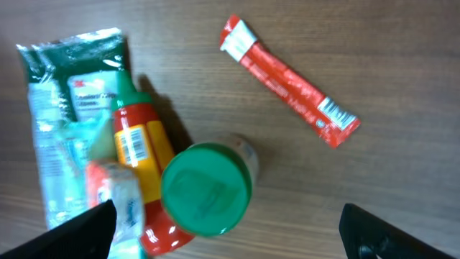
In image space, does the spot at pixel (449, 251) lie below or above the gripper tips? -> below
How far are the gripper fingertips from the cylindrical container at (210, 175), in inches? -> 2.7 inches
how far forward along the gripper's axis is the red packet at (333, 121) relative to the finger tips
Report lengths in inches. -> 4.8 inches
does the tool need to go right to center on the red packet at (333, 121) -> yes
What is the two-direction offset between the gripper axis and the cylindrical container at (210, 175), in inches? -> 0.5 inches left; 1.0 inches down
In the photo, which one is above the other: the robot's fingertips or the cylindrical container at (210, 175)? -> the cylindrical container at (210, 175)
